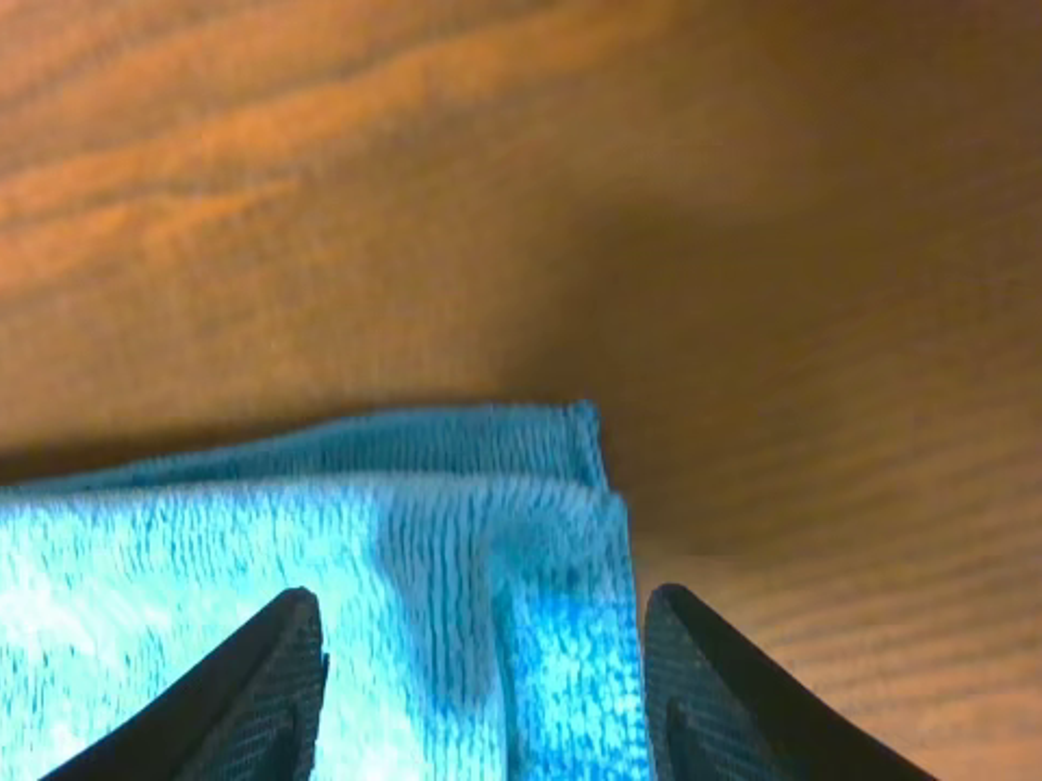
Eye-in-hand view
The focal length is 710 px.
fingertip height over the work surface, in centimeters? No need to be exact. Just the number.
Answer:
5
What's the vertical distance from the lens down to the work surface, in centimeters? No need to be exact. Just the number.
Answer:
14
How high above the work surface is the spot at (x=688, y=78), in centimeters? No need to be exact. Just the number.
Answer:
0
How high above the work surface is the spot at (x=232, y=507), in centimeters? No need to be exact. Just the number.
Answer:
3
